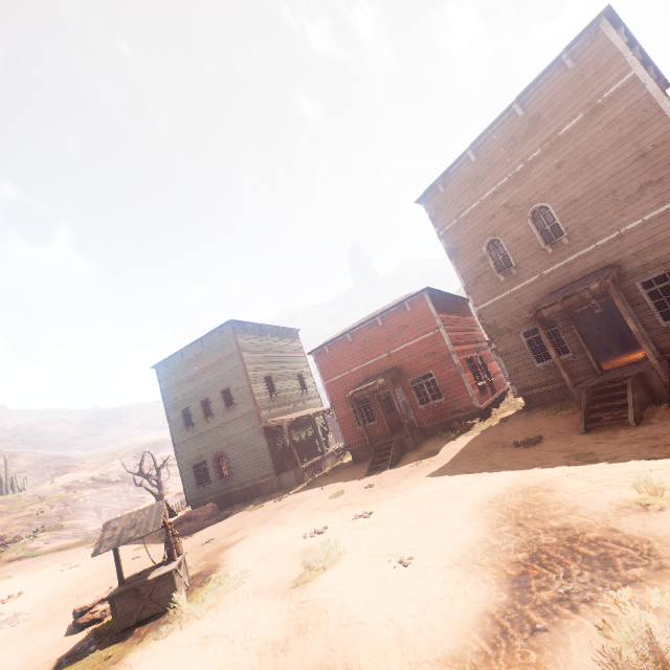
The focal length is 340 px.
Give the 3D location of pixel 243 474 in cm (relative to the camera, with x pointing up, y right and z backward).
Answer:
(-875, -574, -2098)

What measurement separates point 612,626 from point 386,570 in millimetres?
3400

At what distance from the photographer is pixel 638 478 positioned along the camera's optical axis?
205 inches

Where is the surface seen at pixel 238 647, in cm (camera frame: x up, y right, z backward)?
(-488, -151, -523)

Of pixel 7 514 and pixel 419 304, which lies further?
pixel 7 514

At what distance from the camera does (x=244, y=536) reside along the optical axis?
39.3 feet

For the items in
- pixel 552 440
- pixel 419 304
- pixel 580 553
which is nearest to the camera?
pixel 580 553

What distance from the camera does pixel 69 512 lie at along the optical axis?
32.7 metres

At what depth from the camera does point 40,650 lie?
27.6ft

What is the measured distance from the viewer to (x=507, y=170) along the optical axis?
43.1ft

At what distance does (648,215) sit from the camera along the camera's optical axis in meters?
10.1

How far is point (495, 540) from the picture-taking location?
5.46 m

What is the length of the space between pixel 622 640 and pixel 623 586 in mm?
1057

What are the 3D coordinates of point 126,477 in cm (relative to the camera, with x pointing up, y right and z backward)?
(-1876, -2741, -4397)

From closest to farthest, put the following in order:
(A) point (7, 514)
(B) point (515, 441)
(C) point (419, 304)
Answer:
(B) point (515, 441) → (C) point (419, 304) → (A) point (7, 514)

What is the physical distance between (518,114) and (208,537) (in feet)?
69.7

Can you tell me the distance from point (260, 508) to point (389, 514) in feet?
35.1

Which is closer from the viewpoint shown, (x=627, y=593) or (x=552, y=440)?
(x=627, y=593)

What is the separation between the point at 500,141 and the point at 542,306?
7.08 metres

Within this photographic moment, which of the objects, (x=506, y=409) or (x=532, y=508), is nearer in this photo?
(x=532, y=508)

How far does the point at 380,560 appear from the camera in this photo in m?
6.19

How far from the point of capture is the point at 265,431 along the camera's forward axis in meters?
20.6

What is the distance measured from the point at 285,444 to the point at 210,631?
51.6 ft
